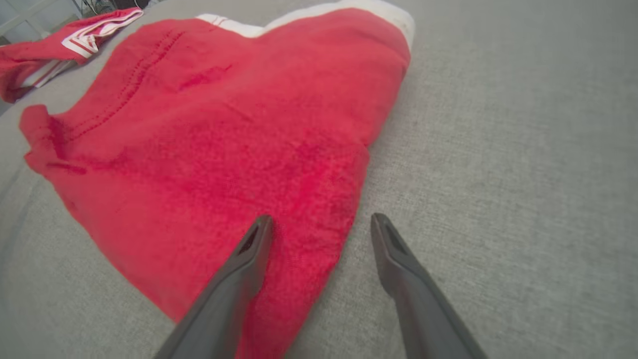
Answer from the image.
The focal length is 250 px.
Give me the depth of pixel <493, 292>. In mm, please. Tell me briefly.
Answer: Pixel <493, 292> appears at a camera distance of 88 millimeters.
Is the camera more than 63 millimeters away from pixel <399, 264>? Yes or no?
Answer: Yes
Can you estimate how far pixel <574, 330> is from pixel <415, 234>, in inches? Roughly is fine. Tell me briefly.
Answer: Straight-line distance, pixel <415, 234> to pixel <574, 330>: 2 inches.
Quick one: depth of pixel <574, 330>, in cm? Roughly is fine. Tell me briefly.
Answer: Pixel <574, 330> appears at a camera distance of 8 centimeters.
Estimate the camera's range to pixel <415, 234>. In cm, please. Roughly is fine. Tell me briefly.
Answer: The distance from the camera to pixel <415, 234> is 10 centimeters.
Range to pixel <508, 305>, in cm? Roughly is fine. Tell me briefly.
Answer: From where the picture was taken, pixel <508, 305> is about 8 centimeters away.
